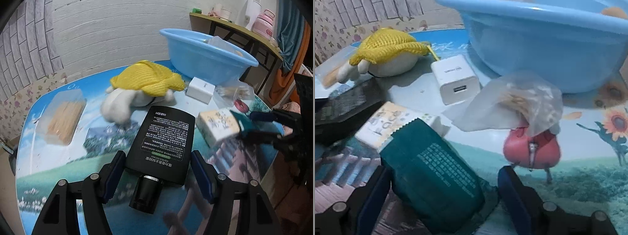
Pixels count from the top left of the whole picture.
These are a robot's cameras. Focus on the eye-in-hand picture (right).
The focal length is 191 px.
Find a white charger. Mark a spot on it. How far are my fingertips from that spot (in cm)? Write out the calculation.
Where the fingertips would meet: at (446, 170), depth ≈ 12.9 cm
White charger: at (456, 82), depth ≈ 16.9 cm
Ahead = object depth − fingertip depth = 16.9 − 12.9 = 4.0 cm
Right of the fingertips ≈ 1.0 cm
Down from the fingertips ≈ -6.8 cm
Total distance = √(ahead² + right² + down²) = √(4.0² + 1.0² + (-6.8)²) = 8.0 cm
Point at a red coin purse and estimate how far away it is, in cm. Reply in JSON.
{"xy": [532, 150], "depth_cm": 13.1}
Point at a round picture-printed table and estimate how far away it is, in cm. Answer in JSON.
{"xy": [586, 188], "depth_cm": 9.8}
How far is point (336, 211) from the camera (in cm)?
6.7
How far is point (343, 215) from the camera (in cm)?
6.5
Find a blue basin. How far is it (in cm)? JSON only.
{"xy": [549, 38], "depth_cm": 10.7}
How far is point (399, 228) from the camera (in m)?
0.11
